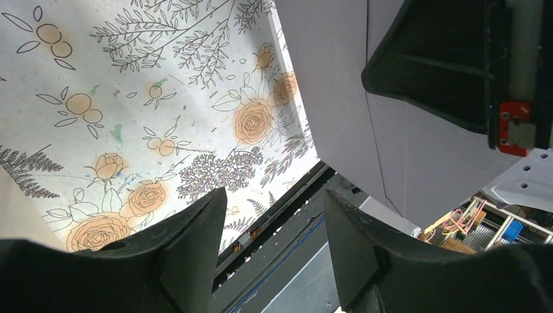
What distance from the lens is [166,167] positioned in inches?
8.32

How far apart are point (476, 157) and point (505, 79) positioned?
69mm

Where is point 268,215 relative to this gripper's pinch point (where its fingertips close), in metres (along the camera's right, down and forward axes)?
(-0.009, 0.046, 0.174)

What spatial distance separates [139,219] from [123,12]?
143 millimetres

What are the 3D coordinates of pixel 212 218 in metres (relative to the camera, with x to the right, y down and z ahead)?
(-0.027, 0.025, 0.118)

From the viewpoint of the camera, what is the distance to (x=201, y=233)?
0.100 meters

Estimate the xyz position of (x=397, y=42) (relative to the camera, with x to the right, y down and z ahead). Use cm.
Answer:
(5.5, -5.4, 12.7)

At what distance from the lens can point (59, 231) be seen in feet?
0.593

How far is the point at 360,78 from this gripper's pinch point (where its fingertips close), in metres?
0.086

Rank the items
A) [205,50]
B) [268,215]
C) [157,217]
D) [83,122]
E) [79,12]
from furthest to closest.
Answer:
[268,215] → [157,217] → [205,50] → [83,122] → [79,12]

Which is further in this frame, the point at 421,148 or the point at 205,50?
the point at 205,50

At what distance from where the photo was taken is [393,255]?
6.3 cm

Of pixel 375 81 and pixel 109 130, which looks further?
pixel 109 130

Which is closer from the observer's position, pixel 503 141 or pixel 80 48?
pixel 503 141

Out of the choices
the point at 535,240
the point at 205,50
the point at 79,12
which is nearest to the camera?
the point at 79,12

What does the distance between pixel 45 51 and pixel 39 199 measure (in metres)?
0.087

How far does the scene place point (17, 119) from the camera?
0.144 m

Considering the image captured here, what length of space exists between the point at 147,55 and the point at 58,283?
0.526 ft

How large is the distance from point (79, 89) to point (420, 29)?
0.176m

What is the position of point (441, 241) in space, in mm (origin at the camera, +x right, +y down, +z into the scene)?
(2038, 1024, 3467)

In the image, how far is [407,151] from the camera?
0.171 meters

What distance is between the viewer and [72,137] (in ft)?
0.536

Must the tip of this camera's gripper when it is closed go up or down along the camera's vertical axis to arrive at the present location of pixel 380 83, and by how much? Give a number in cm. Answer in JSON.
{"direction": "up", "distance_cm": 6.0}

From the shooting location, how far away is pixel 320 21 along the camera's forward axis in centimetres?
16.6

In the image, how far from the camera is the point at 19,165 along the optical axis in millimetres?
153

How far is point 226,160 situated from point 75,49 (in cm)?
13.2

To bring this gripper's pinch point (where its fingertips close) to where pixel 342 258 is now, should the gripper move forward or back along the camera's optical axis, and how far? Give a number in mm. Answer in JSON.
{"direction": "back", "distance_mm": 42}
